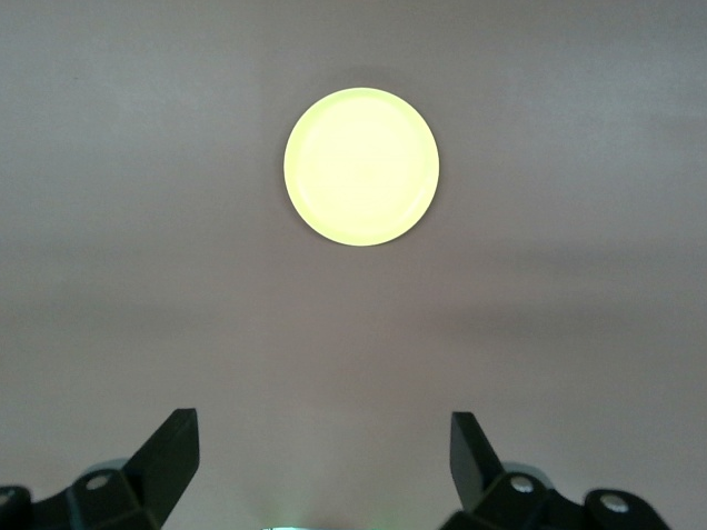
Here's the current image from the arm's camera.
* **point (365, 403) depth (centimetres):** 60
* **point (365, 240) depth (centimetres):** 54
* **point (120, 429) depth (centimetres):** 63
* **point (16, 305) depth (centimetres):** 58
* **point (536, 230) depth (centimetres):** 54
